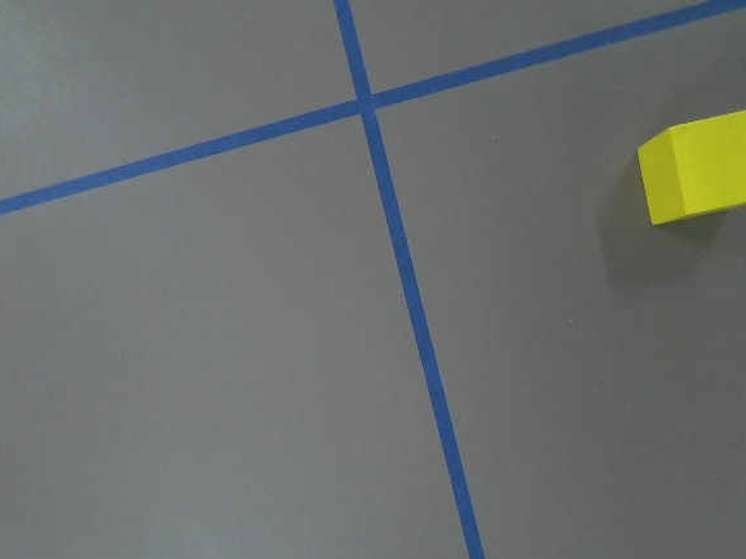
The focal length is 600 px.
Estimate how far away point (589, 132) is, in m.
0.39
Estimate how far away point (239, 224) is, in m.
0.41
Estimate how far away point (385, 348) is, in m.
0.41
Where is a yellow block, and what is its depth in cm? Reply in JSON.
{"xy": [698, 166], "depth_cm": 33.6}
